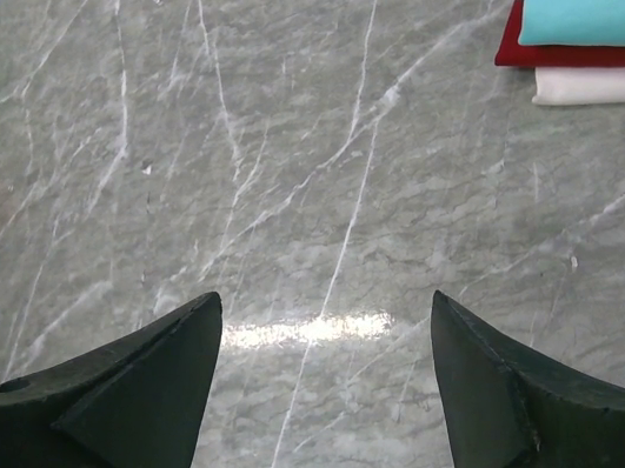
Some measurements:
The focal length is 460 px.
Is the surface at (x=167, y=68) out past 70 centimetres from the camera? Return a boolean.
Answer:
False
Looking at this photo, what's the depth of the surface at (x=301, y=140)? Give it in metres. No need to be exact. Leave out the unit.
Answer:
0.39
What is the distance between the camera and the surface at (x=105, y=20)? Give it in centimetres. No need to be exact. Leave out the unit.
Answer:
53
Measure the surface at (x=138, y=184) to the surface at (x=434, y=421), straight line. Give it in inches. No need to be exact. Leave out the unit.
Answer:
13
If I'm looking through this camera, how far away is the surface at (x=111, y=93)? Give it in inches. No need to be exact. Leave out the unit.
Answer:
19
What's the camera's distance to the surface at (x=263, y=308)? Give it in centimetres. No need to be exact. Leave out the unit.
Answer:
36
